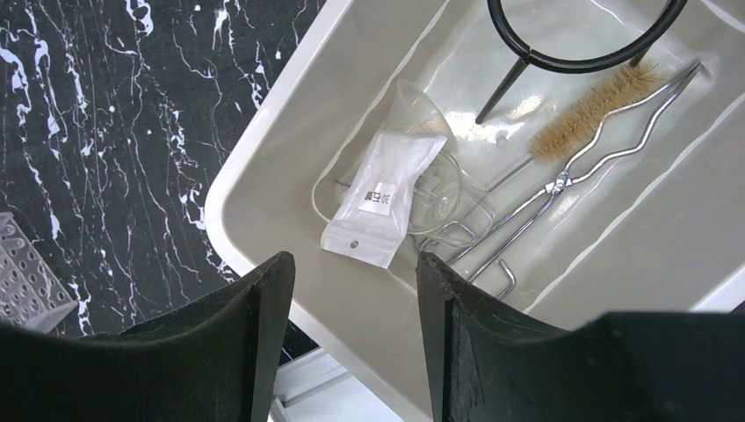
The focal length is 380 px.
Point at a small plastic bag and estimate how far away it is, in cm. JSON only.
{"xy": [363, 235], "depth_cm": 23.7}
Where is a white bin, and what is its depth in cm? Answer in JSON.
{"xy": [637, 246], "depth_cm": 21.8}
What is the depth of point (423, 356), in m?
0.236
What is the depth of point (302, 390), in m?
0.367
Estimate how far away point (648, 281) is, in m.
0.189
